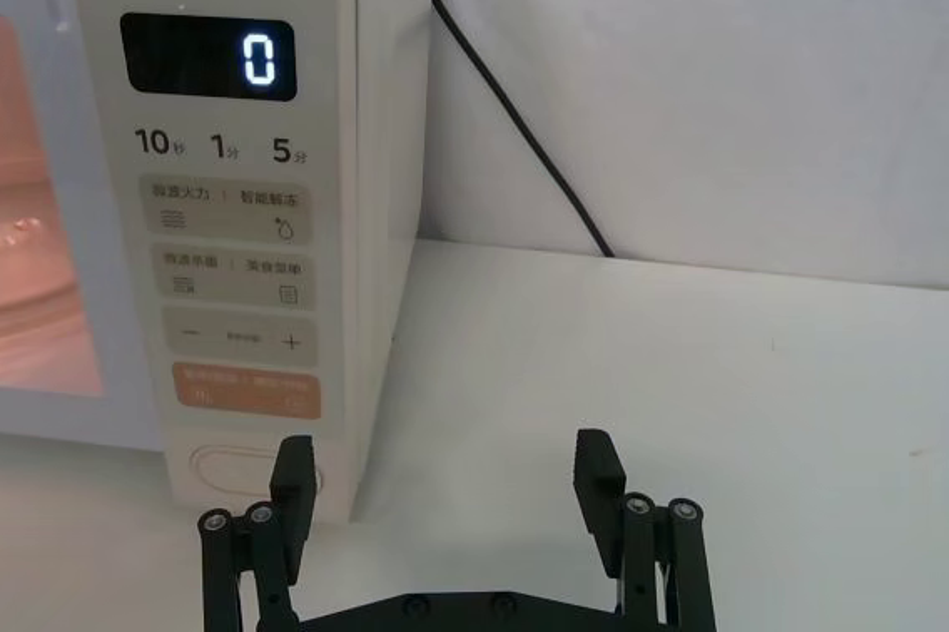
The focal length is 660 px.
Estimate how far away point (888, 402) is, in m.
0.398
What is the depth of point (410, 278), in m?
0.496
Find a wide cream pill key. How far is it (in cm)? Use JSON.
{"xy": [239, 472], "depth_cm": 27.9}
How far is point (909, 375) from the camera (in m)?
0.421
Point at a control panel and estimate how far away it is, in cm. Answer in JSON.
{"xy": [239, 183], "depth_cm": 21.3}
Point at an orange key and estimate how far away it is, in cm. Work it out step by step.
Position in the image: (246, 388)
Opposite edges: (176, 383), (320, 398)
Size in pixels = sqrt((320 - 176)^2 + (398 - 383)^2) = 145 px
Actual size: about 5.8 cm
Depth = focal length * actual size / size in pixels = 660 * 5.8 / 145 = 26.4 cm
